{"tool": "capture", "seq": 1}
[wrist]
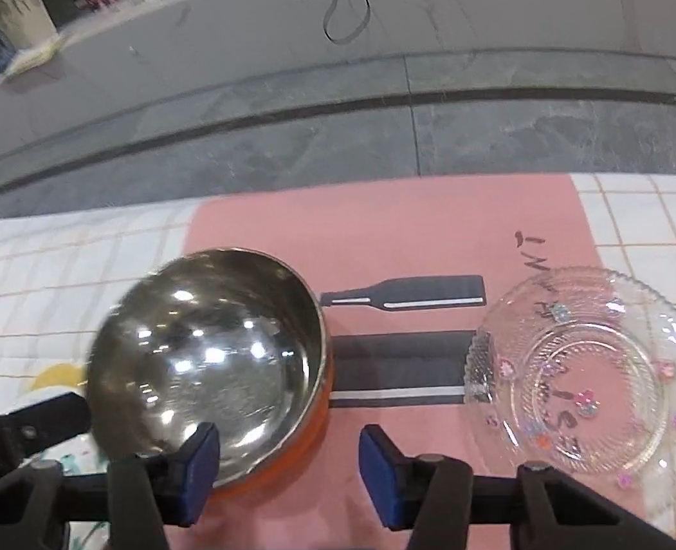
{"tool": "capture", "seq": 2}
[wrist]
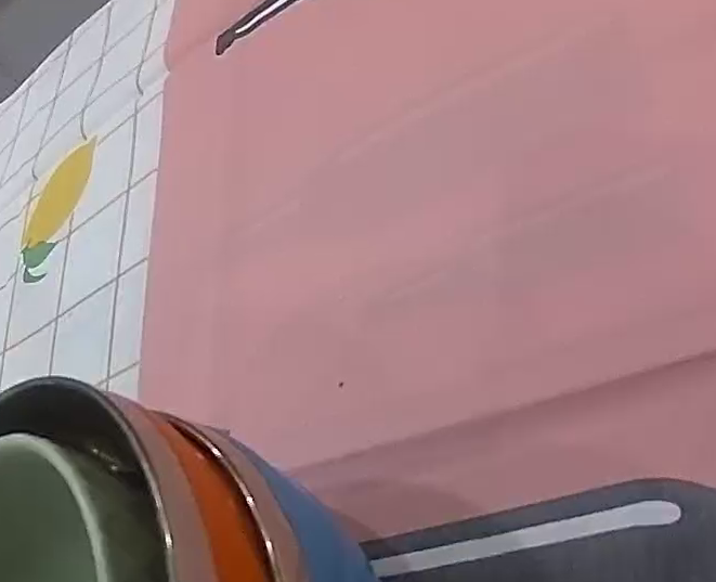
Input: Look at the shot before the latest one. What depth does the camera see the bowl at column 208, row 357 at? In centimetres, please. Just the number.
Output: 21
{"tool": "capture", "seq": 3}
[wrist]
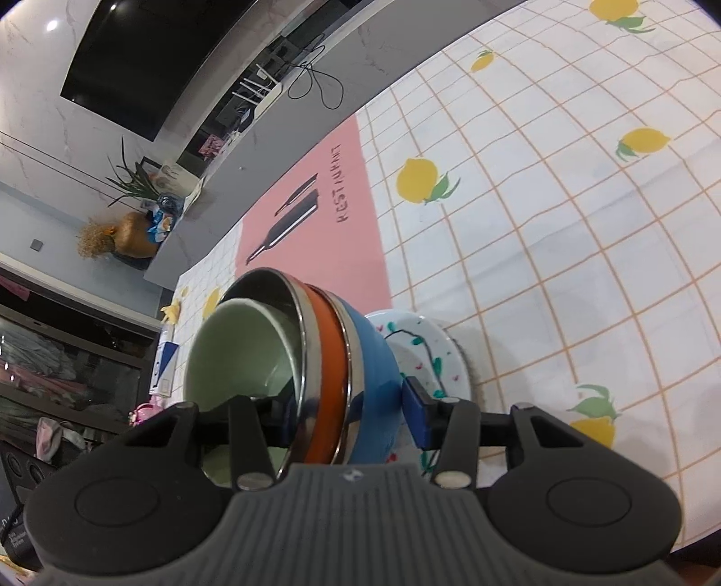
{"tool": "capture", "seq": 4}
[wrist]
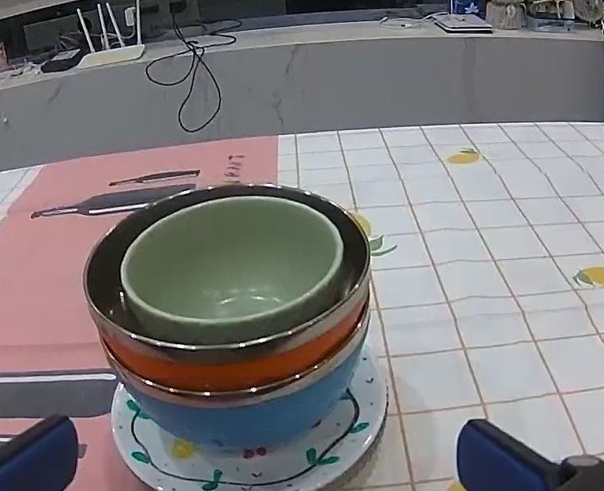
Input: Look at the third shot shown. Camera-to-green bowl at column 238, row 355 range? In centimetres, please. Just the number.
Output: 17
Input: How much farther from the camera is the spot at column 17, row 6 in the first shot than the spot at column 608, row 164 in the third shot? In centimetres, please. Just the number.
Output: 99
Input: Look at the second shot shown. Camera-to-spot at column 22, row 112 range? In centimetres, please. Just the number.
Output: 51
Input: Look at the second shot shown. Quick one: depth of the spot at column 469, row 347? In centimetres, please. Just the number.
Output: 20
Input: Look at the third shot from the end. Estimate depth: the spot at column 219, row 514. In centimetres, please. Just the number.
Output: 12
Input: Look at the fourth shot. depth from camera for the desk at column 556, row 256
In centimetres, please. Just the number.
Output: 43
